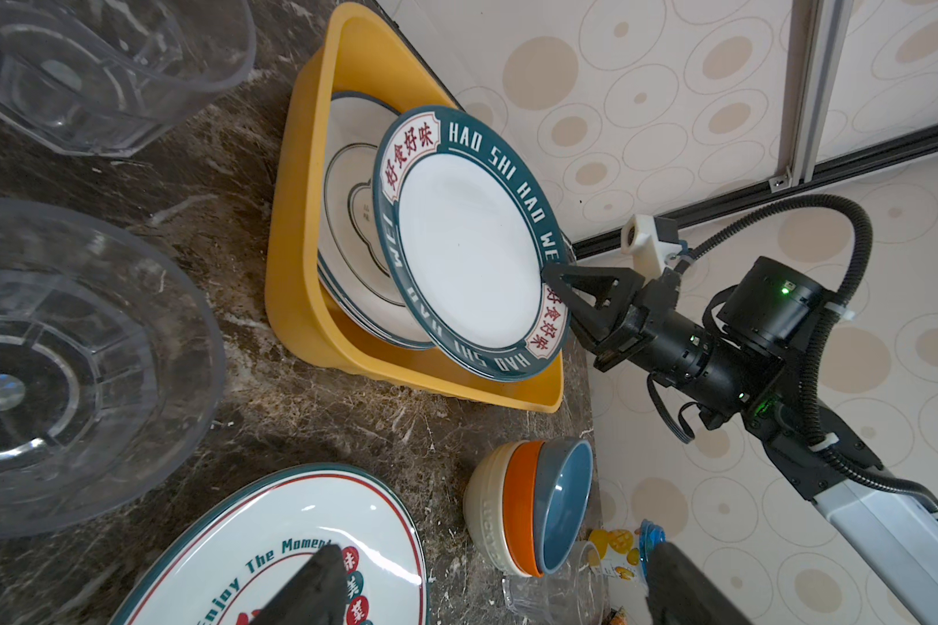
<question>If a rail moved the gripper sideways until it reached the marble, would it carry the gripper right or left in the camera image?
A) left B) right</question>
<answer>A)</answer>
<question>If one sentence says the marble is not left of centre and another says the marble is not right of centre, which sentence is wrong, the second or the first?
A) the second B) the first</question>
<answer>B)</answer>
